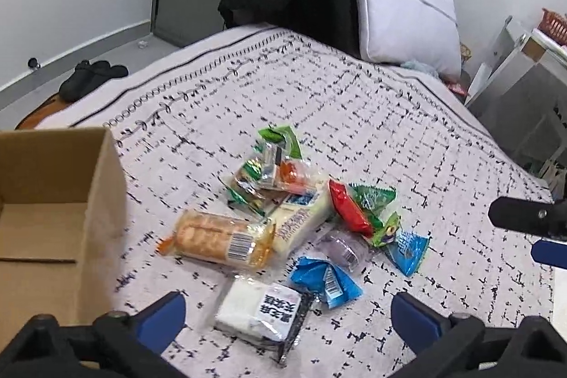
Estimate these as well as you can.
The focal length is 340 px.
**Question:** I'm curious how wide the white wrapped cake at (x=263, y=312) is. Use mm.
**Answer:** 59 mm

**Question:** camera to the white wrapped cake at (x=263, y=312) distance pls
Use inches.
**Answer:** 10.1 in

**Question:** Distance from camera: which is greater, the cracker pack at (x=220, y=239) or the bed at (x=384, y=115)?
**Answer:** the bed

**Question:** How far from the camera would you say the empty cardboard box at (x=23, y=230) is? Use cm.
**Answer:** 26.5 cm

